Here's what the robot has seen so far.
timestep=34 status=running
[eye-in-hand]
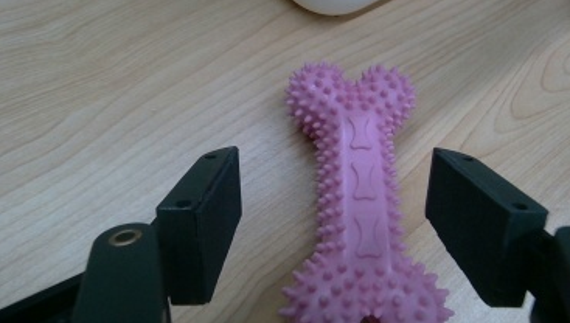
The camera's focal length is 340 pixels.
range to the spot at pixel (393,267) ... 4.4 inches
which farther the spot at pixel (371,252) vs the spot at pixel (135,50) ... the spot at pixel (135,50)
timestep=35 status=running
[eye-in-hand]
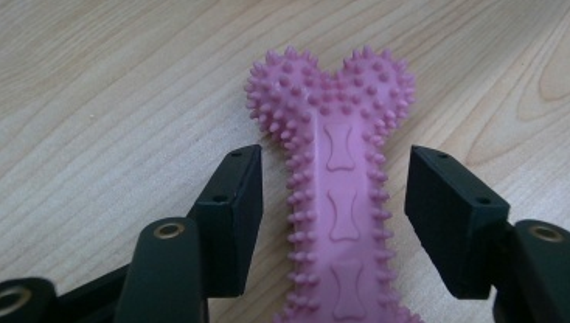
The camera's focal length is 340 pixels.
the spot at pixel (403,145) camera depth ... 5.2 inches
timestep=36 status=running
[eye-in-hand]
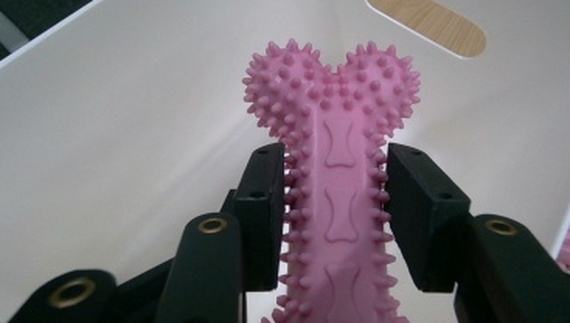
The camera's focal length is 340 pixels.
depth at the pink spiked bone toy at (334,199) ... 3.2 inches
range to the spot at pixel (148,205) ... 9.4 inches
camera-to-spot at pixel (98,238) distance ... 8.4 inches
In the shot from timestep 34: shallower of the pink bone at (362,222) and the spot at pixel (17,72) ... the pink bone at (362,222)
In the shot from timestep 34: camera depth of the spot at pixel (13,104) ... 6.5 inches
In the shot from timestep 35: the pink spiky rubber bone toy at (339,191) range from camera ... 3.3 inches
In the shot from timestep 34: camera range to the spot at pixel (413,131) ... 6.6 inches
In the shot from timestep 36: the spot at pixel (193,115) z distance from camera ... 9.0 inches
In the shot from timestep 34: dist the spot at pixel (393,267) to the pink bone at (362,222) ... 0.7 inches
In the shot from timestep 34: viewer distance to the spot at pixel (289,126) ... 6.6 inches
